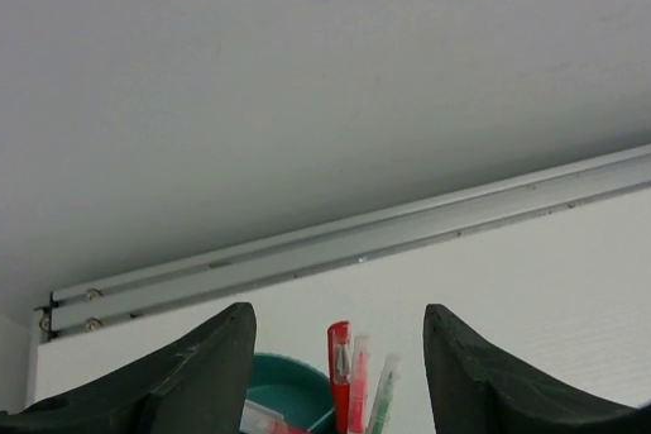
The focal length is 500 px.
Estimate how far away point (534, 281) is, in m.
0.40
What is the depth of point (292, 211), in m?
0.46
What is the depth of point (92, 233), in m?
0.42
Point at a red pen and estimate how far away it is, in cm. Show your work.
Position in the image: (340, 329)
Endpoints: (338, 322), (338, 433)
Size in pixels = 433 - 322 = 111 px
Actual size ≈ 6.1 cm
Distance = focal length × actual size / size in pixels = 500 × 6.1 / 111 = 27.5 cm
